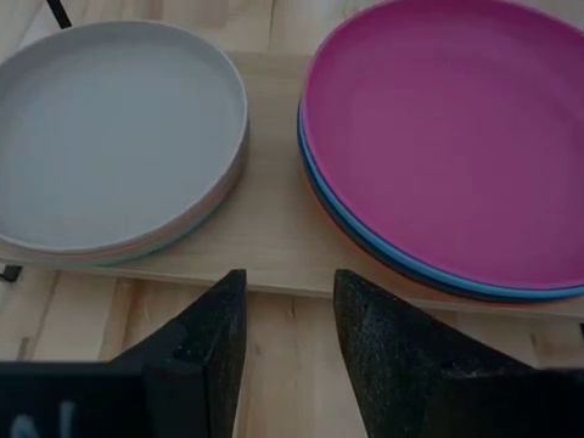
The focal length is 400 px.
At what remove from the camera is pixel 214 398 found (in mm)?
63

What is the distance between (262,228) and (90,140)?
132 millimetres

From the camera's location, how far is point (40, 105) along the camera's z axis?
0.855 feet

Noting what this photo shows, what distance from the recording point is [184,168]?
0.815 feet

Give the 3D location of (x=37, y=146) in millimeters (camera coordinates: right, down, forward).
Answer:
(-169, -48, 248)

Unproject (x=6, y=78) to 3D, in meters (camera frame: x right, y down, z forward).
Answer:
(-0.192, -0.095, 0.249)

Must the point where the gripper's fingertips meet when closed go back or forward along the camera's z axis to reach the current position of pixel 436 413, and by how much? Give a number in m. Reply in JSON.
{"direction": "back", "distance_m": 0.050}

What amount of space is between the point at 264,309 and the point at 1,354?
17.2 centimetres

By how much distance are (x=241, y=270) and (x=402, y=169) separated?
0.153m

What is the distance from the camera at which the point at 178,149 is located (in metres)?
0.256

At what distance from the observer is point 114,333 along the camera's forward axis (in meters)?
0.247

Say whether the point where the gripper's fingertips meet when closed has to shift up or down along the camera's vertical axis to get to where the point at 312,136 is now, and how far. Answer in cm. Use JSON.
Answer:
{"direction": "up", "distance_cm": 6.5}

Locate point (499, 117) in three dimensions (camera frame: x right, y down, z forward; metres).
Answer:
(0.131, -0.065, 0.261)

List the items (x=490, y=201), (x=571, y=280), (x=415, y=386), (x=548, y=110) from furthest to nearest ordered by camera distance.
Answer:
(x=548, y=110) > (x=490, y=201) > (x=571, y=280) > (x=415, y=386)

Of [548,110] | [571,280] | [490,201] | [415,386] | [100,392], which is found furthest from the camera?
[548,110]

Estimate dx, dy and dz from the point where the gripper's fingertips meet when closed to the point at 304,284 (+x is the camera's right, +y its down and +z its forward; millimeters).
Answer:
(6, 17, 120)

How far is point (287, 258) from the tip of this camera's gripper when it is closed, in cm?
12.6

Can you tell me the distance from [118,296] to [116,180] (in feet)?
0.259

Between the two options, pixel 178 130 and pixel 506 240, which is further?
pixel 178 130

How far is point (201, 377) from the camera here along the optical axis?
0.055 m

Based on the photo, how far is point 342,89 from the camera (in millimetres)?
248

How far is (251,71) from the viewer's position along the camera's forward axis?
12.26 inches

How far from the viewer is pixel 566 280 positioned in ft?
0.647

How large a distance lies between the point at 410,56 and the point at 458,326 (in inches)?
7.13

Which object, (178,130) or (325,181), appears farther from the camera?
(178,130)

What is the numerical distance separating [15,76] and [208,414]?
29.0 centimetres

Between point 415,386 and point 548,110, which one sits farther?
point 548,110
